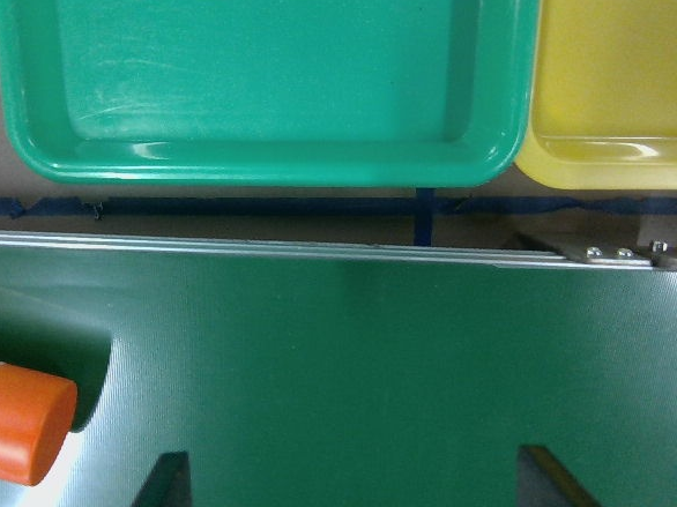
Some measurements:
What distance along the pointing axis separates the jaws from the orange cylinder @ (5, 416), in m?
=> Approx. 0.057 m
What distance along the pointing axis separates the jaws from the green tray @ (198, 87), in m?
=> Approx. 0.130 m
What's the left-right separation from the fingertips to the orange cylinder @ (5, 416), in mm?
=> 136 mm to the left
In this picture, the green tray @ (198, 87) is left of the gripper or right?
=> Left
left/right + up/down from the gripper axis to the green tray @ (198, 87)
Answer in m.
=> 0.069 m to the left; 0.136 m up
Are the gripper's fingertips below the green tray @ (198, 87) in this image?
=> Yes
